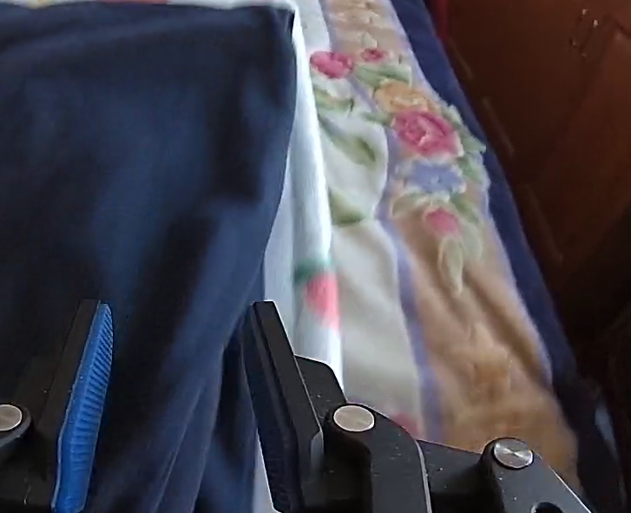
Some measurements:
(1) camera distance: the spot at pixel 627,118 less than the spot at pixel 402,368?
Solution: No
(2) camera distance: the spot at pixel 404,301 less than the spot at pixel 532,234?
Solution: Yes
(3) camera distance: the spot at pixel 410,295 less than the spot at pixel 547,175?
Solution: Yes
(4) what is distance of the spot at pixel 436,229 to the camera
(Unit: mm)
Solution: 594
